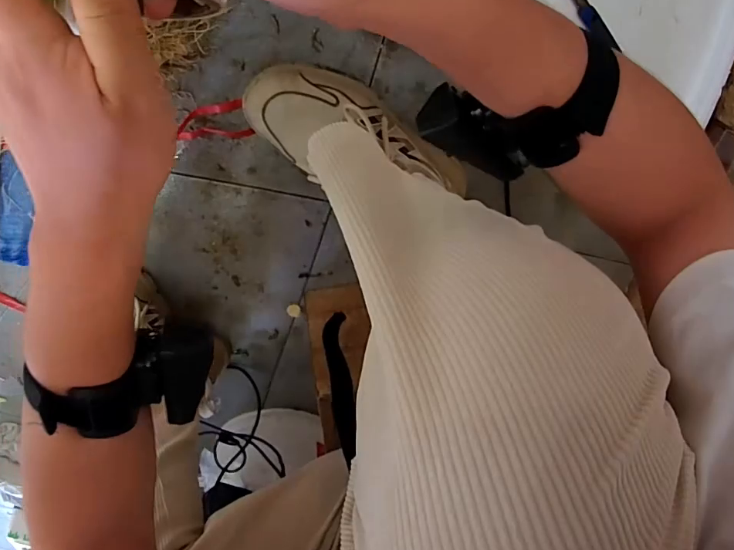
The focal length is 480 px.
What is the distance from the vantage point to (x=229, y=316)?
0.656 m

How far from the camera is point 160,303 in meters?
0.616

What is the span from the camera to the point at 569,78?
184mm

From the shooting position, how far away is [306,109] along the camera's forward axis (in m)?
0.449

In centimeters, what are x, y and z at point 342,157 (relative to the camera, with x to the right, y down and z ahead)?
(-1.6, -8.0, 32.1)

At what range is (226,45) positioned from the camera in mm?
438

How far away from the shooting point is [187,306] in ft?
2.081

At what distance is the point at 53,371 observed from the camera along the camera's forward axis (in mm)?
193

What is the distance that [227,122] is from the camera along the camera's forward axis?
48.9 centimetres

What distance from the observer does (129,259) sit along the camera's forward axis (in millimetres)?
190

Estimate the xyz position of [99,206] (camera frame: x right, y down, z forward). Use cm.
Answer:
(-10.4, -2.6, 16.5)
